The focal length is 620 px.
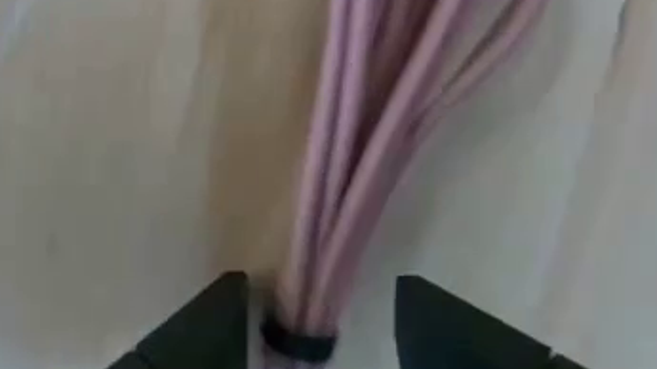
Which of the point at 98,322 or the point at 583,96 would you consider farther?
the point at 583,96

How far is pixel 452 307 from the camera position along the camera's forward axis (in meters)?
0.09

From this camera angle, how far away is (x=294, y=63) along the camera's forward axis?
107 mm

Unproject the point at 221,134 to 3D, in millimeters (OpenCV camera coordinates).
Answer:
(-19, -9, 105)

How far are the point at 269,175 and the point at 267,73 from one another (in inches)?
0.70

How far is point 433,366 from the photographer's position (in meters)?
0.09

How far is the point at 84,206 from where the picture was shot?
9.8 cm

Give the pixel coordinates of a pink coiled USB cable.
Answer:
(412, 99)

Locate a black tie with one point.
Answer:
(298, 343)

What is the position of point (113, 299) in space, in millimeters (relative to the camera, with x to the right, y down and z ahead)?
(-38, 20, 103)

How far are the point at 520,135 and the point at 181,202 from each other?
0.07 m

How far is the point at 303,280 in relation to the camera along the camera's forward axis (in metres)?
0.10

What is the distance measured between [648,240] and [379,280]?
7.2cm

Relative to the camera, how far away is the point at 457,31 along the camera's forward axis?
0.334 feet

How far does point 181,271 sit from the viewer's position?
10.7cm

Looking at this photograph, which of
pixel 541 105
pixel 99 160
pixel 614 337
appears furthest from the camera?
pixel 614 337

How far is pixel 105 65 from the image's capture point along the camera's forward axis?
0.10 metres

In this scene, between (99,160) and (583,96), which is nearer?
(99,160)

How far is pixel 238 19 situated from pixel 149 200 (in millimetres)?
34
